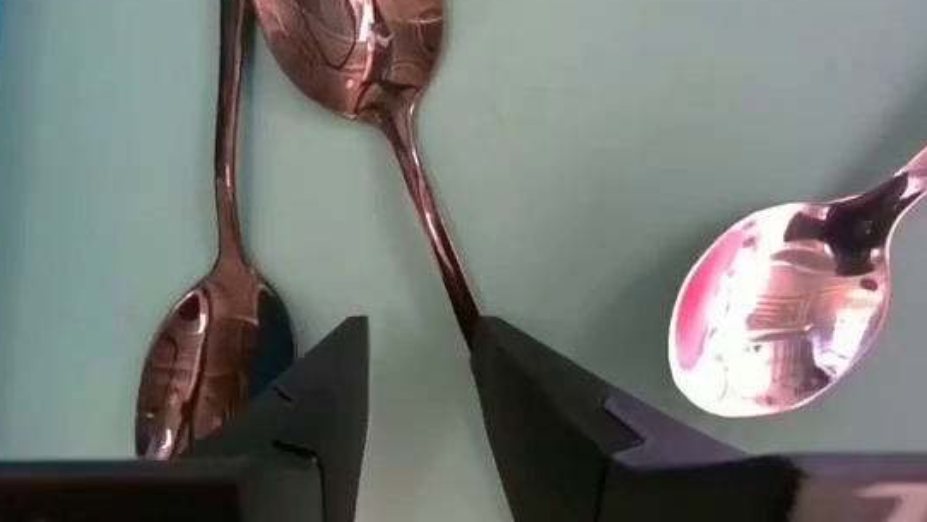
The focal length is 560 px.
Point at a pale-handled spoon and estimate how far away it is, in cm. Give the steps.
Location: (780, 314)
Opposite edges: (781, 206), (847, 371)
Size in the image = √((847 - 781)² + (371 - 206)²) = 178 px
Actual size ≈ 2.9 cm
Depth = focal length × actual size / size in the image = 560 × 2.9 / 178 = 9.1 cm
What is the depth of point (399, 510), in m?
0.122
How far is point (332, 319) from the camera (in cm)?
12.7
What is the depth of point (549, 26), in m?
0.114
